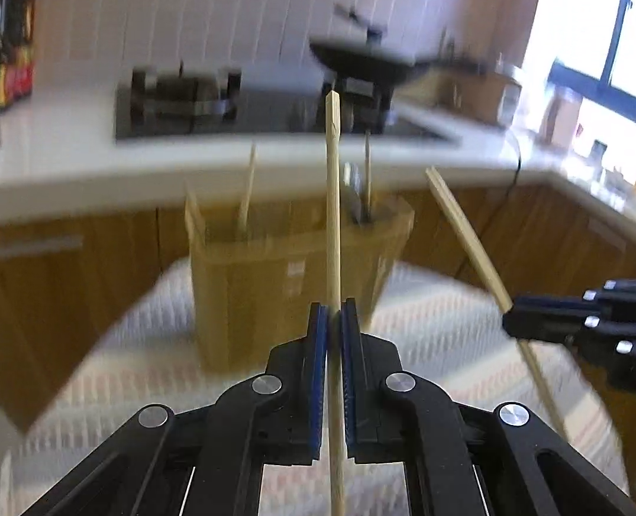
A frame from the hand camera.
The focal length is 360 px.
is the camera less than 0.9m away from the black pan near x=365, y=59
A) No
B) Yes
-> B) Yes
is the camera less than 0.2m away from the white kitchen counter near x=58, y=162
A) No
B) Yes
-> A) No
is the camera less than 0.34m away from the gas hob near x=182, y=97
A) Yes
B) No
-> B) No
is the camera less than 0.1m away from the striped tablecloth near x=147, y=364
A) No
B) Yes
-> A) No
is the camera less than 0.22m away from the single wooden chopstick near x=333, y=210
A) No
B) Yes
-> B) Yes
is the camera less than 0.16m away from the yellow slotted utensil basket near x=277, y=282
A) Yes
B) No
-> B) No
